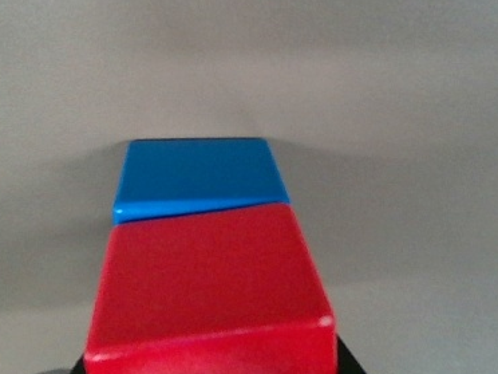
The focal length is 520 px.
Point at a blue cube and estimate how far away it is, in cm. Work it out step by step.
Pixel: (198, 177)
Edge pixels: (119, 183), (275, 163)
Apparent size = √((275 - 119)² + (183 - 163)²) = 157 px
Physical size ≈ 5.1 cm
Distance = focal length · physical size / apparent size = 520 · 5.1 / 157 = 16.9 cm
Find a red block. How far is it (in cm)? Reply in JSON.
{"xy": [212, 303], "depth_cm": 11.9}
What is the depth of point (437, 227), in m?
0.21
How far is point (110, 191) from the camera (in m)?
0.19
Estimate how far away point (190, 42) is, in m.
0.17
